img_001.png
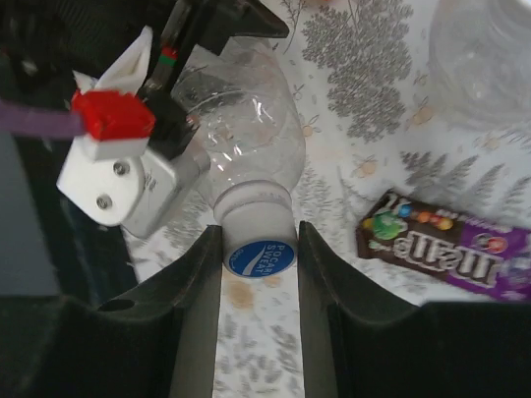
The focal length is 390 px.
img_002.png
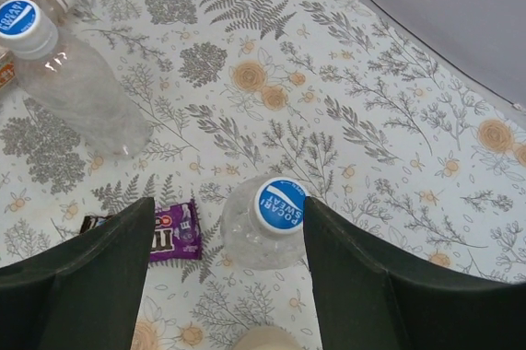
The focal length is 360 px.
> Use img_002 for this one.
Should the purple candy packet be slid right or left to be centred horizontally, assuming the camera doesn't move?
right
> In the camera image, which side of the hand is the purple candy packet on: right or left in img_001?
right
